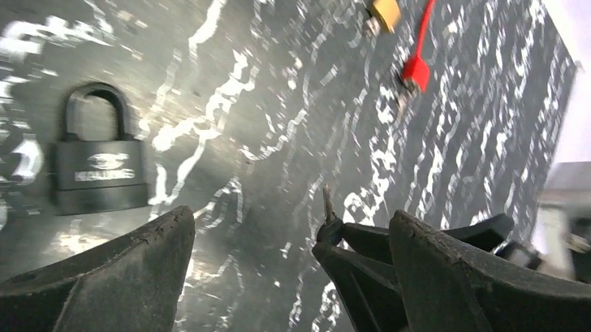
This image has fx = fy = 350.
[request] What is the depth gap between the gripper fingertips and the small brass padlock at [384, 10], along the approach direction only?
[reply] around 11.9 in
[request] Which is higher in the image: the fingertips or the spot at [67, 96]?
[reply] the spot at [67, 96]
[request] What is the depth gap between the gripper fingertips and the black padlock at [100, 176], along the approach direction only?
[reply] around 2.4 in
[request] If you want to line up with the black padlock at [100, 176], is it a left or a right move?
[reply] left
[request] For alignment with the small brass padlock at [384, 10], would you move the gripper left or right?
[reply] right
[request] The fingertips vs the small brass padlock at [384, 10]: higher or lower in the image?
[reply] lower
